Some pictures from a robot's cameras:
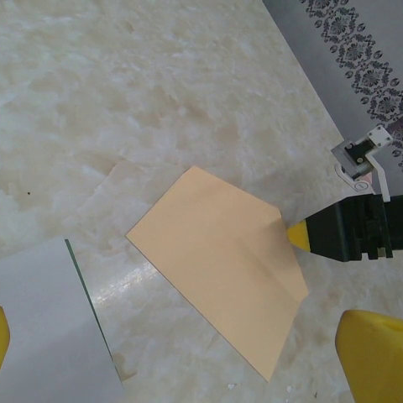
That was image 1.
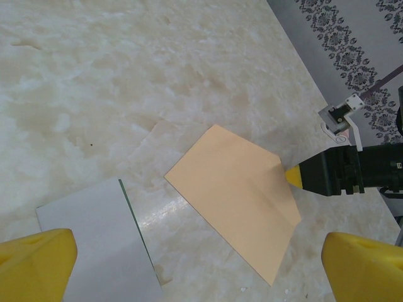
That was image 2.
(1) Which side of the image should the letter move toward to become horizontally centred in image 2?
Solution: right
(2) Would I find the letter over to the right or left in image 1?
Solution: left
